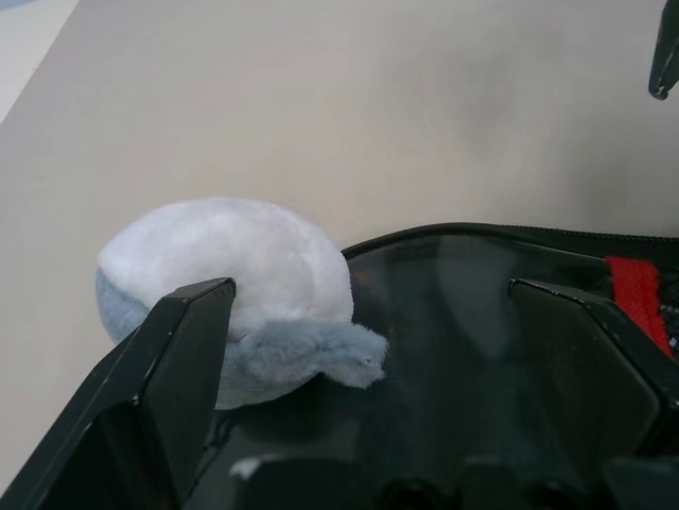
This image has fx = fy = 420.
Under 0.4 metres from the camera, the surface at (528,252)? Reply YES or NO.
YES

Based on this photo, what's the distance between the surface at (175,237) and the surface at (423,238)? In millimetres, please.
98 millimetres

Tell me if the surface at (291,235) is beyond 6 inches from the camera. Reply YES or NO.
NO

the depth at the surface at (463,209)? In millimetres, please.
177 millimetres

